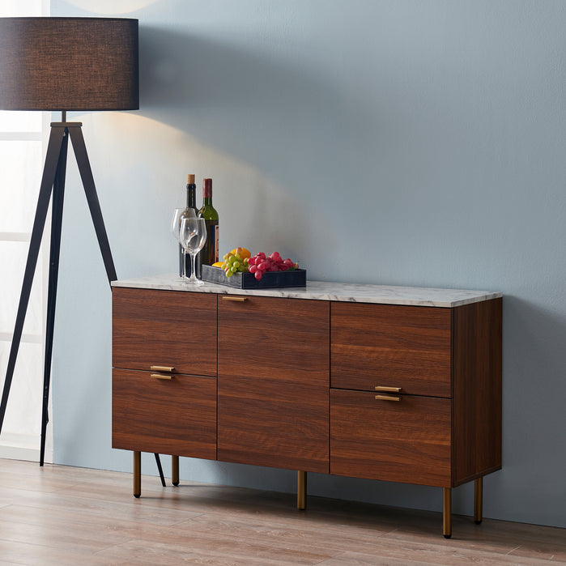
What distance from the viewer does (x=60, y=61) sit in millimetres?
5899

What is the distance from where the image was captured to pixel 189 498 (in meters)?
6.05

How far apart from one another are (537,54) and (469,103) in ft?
1.01

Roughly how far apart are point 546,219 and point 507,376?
0.54m

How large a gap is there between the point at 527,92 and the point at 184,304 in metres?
1.36

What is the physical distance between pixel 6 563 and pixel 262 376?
1.09 metres

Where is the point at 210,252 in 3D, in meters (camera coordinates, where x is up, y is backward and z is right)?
(0.11, -5.97, -0.26)

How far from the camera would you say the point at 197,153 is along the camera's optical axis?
20.8 ft

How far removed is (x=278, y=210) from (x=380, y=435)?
1.22 meters

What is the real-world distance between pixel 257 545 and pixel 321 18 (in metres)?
1.91

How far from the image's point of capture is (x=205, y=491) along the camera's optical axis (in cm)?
622

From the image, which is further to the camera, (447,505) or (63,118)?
(63,118)

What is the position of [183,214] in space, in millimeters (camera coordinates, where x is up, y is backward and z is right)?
(243, -5869, -352)

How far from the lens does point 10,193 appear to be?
700 centimetres

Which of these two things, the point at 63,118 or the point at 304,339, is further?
the point at 63,118

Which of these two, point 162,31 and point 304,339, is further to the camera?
point 162,31

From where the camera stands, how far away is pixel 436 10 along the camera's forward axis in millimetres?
5573

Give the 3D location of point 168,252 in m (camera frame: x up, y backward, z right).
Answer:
(0.12, -6.48, -0.45)

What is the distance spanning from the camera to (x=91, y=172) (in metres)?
6.58

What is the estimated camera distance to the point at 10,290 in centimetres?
704

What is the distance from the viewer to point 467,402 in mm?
5195
